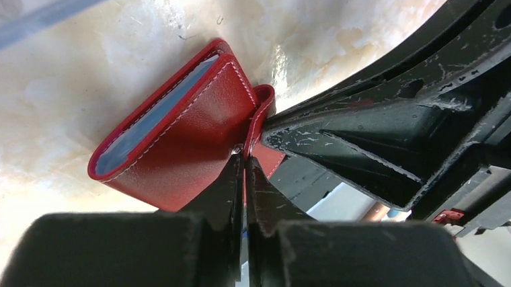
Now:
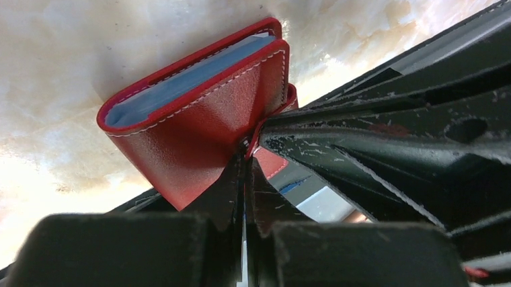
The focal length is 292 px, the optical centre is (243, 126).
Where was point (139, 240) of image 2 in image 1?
on the gripper
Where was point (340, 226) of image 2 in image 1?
on the gripper
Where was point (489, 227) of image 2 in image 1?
moved
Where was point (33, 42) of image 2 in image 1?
[19, 115]
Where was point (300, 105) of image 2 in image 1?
hidden
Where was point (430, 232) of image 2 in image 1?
on the gripper
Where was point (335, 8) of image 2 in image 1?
[285, 45]
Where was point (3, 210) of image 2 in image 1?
[6, 254]
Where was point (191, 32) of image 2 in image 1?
[153, 86]
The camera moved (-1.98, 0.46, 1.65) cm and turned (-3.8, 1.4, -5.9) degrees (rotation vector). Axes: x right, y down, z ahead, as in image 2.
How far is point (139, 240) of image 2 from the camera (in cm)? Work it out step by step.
Same point in image 1: it moves with the camera, so can't triangulate
Depth by eye ≈ 3.2 cm
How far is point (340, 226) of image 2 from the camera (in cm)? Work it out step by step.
Same point in image 1: it moves with the camera, so can't triangulate
Depth by eye ≈ 3.3 cm
